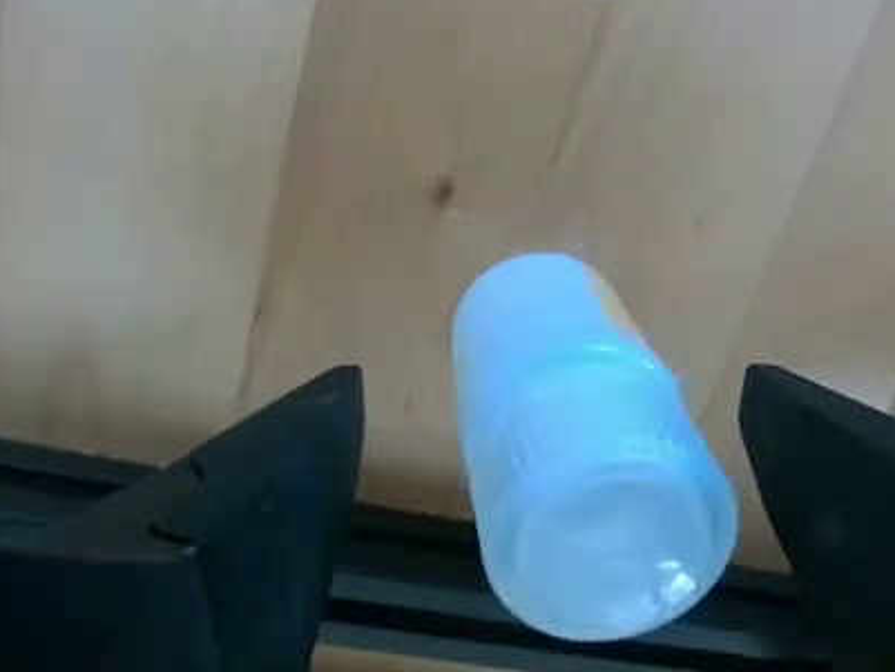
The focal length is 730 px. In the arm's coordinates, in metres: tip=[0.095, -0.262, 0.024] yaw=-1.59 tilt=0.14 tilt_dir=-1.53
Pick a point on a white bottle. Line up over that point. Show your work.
White bottle: pixel (601, 492)
Going straight down, the gripper lands at: (548, 402)
Offset right in the image: about 0.001 m
Offset up in the image: about 0.001 m
Image right, in the arm's axes = (cos(yaw), sin(yaw)) = (cos(-1.59), sin(-1.59)) = (-0.019, -1.000)
Image up, in the arm's axes = (-sin(yaw), cos(yaw)) = (1.000, -0.019)
Move = offset right * image right + offset up * image up = 0.001 * (-0.019, -1.000) + 0.001 * (1.000, -0.019) = (0.001, -0.001) m
Target = tip + move = (0.095, -0.262) + (0.001, -0.001) = (0.096, -0.263) m
Length of the move = sqrt(0.001^2 + (-0.001)^2) = 0.001 m
Lined up already (within 0.02 m)? 0.001 < 0.02, so yes
